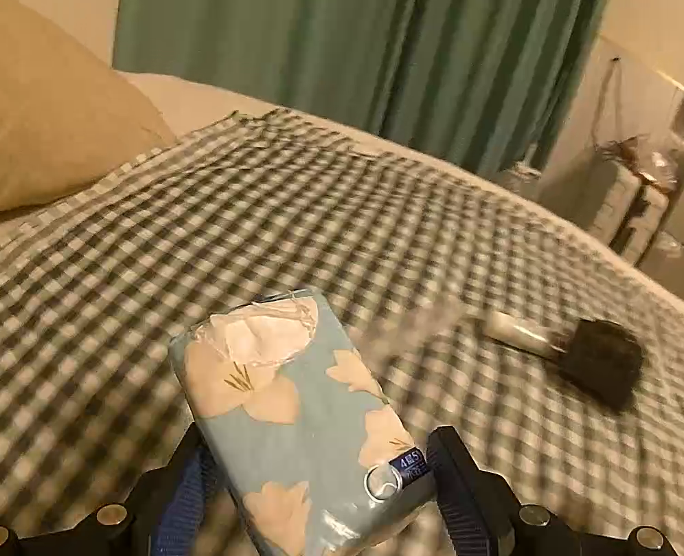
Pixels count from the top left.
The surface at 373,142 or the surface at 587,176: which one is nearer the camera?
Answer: The surface at 373,142
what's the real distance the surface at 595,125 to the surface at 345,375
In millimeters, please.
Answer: 2072 mm
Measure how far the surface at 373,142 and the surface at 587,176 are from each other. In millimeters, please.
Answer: 1634 mm
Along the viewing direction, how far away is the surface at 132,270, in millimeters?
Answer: 256 mm
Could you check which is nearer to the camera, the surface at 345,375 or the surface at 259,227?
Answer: The surface at 345,375
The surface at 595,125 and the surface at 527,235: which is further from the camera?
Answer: The surface at 595,125
